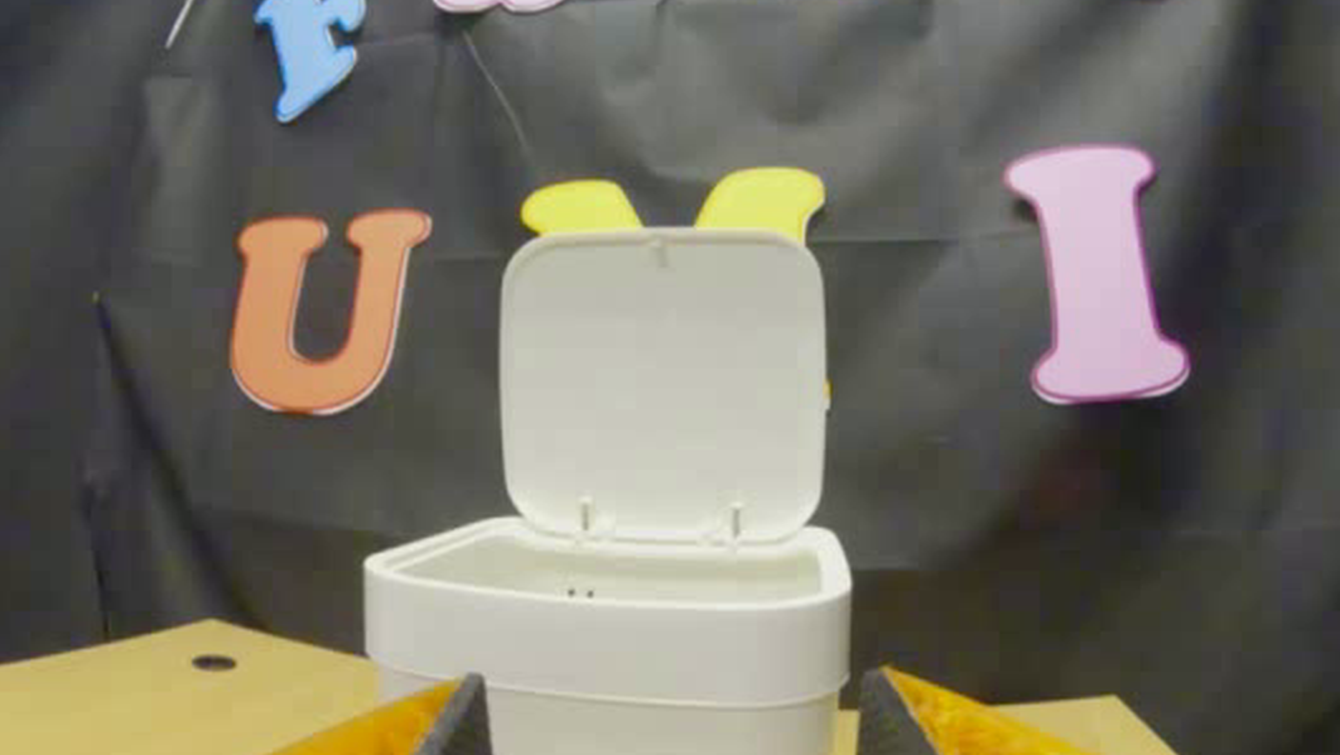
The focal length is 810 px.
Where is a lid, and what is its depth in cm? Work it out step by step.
Position in the image: (659, 316)
Opposite edges: (500, 385), (823, 385)
Size in pixels = 823 − 500 = 323 px
Physical size ≈ 19.1 cm
Distance from the camera = focal length × physical size ÷ size in pixels = 810 × 19.1 ÷ 323 = 47.9 cm
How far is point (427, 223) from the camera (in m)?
0.964
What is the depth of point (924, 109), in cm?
84.9
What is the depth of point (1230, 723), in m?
0.622
